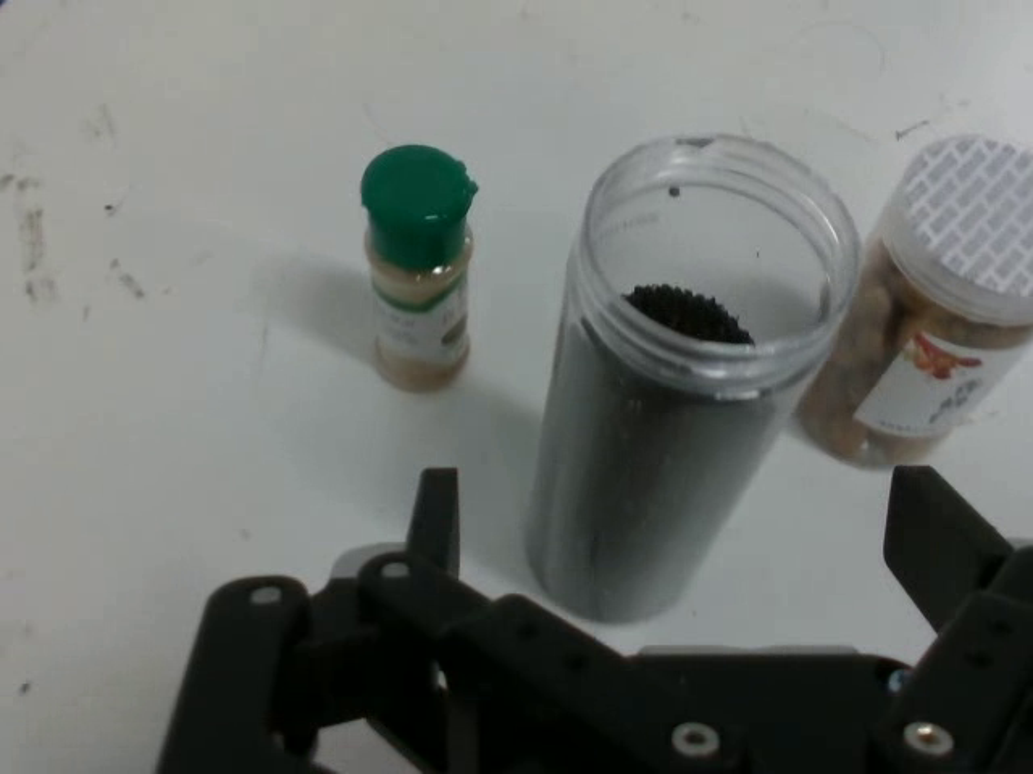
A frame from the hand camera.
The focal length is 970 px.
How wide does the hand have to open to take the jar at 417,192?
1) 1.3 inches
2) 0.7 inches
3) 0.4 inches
1) 1.3 inches

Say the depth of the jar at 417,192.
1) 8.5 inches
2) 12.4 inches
2) 12.4 inches

